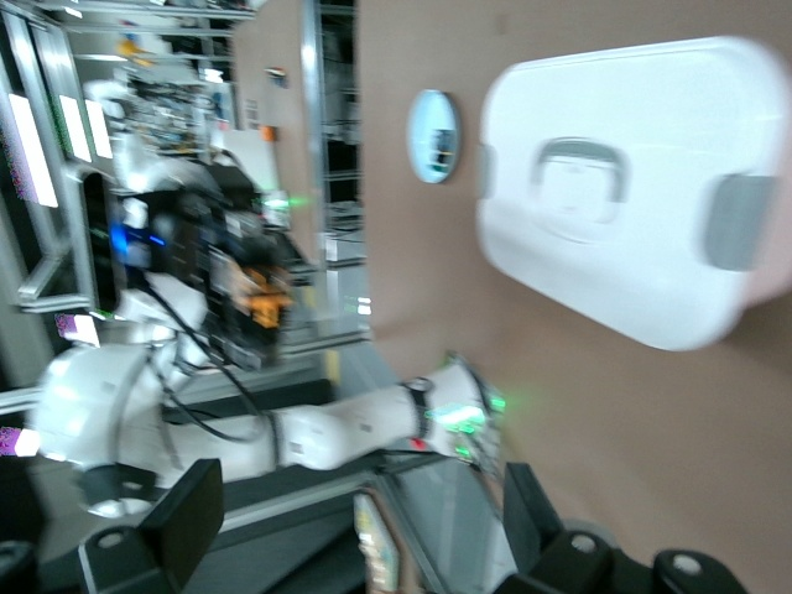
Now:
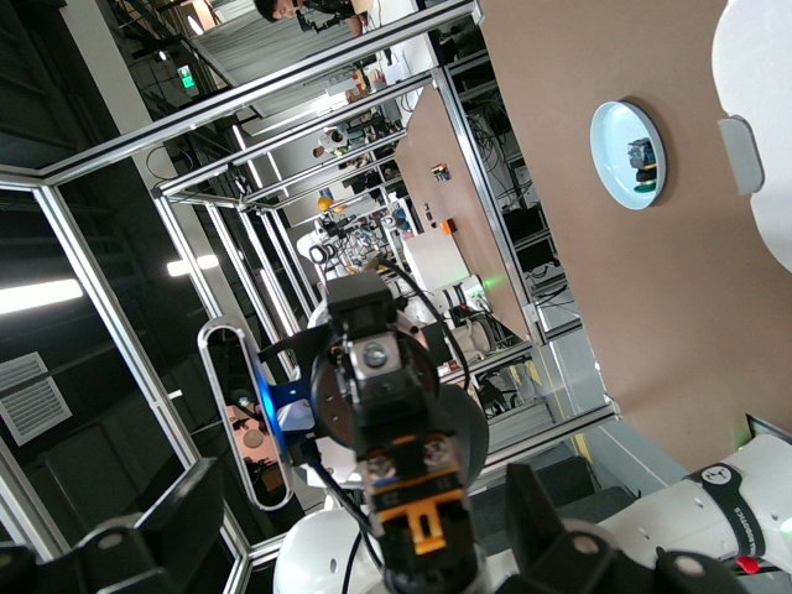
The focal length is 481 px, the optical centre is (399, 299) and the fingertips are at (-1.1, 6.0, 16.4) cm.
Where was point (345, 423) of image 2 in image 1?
[193, 266]
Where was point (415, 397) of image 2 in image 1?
[273, 251]
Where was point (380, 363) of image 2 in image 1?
[252, 230]
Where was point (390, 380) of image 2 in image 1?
[259, 240]
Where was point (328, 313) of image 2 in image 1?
[196, 186]
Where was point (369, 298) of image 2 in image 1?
[242, 187]
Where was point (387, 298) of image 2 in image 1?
[250, 190]
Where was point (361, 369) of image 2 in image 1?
[240, 230]
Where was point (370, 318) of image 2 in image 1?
[241, 200]
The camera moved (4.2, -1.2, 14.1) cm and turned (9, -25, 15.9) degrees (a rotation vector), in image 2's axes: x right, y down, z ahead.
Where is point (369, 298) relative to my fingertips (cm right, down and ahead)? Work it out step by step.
Match in image 1: (242, 187)
Lens distortion: small
With the camera's turn undone = (242, 187) rotated by (-9, 25, -15.9) degrees = (443, 284)
Shift in x = 443 - 369 = 74 px
Pixels from centre = 443 - 399 = 44 px
Depth = (focal length * move right - pixels from centre * move ahead) / shift = (481 * 4.2 - 44 * 14.1) / 74 = (2020.2 - 620.4) / 74 = 1399.8 / 74 = 18.9 cm
Right of the camera = (x - centre x) * depth / focal length = (369 - 399) * 18.9 / 481 = -1.2 cm
Down from the camera = (y - centre y) * depth / focal length = (298 - 299) * 18.9 / 481 = 0.0 cm
From the fingertips = (right, down, depth) - fingertips = (-1.2, 0.0, 18.9) - (-1.1, 6.0, 16.4) = (-0.1, -6.0, 2.5) cm
Would closing now pinch that exact spot? no
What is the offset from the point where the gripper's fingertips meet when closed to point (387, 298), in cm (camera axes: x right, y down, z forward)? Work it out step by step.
Match in image 1: (250, 190)
Lens distortion: small
With the camera's turn undone = (250, 190) rotated by (-9, 25, -15.9) degrees = (451, 284)
Shift in x = 451 - 387 = 64 px
Pixels from centre = 451 - 399 = 52 px
Depth = (focal length * move right - pixels from centre * move ahead) / shift = (481 * 4.2 - 52 * 14.1) / 64 = (2020.2 - 733.2) / 64 = 1287 / 64 = 20.1 cm
Right of the camera = (x - centre x) * depth / focal length = (387 - 399) * 20.1 / 481 = -0.5 cm
Down from the camera = (y - centre y) * depth / focal length = (298 - 299) * 20.1 / 481 = 0.0 cm
From the fingertips = (right, down, depth) - fingertips = (-0.5, 0.0, 20.1) - (-1.1, 6.0, 16.4) = (0.6, -6.0, 3.7) cm
Would closing now pinch that exact spot? no
